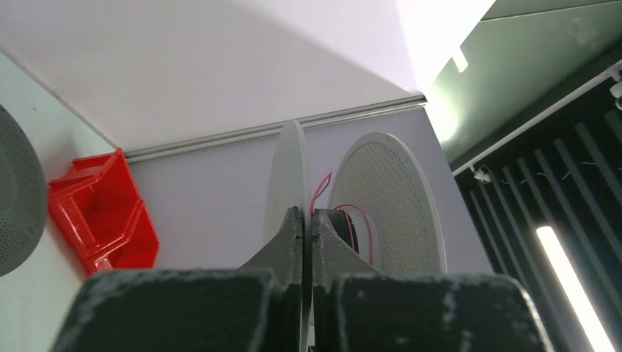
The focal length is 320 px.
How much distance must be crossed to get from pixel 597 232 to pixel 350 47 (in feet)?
6.278

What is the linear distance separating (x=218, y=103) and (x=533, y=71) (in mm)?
1473

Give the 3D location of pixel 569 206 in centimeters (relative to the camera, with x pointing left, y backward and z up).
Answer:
(-149.1, -181.8, -17.5)

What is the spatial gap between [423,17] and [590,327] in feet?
6.859

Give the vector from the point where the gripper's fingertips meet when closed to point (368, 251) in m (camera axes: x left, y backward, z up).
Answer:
(-0.034, -0.038, -0.026)

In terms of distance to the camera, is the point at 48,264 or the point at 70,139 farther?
the point at 70,139

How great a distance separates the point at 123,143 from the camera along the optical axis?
0.837 m

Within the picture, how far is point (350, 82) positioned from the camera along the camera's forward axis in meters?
0.873

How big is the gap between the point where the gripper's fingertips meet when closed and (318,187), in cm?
79.4

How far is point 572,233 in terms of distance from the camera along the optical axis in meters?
1.896

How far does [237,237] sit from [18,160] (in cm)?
56.3

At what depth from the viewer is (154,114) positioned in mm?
762

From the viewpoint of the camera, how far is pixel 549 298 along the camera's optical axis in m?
2.051

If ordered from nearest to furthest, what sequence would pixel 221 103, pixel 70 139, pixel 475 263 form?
pixel 70 139 → pixel 221 103 → pixel 475 263

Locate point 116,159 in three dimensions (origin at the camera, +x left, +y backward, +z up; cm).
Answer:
(38.0, -60.7, 3.3)

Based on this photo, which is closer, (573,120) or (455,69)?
(455,69)

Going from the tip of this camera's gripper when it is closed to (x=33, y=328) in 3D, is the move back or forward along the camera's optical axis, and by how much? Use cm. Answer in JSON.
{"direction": "forward", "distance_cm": 25.6}

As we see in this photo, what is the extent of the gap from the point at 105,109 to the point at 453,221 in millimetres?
975

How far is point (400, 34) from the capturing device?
73.7cm

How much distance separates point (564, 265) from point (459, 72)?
56.82 inches

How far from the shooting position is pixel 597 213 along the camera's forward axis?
1.657m

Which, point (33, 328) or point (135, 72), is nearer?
point (33, 328)

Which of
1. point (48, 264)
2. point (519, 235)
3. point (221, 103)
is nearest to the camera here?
point (48, 264)

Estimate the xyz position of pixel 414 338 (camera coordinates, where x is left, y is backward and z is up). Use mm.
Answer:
(-10, -30, -16)

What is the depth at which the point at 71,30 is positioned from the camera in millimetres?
497

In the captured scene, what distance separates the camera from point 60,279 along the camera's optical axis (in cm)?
47.5

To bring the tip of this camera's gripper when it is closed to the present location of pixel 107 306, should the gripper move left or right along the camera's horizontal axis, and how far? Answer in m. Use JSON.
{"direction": "left", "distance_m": 0.020}
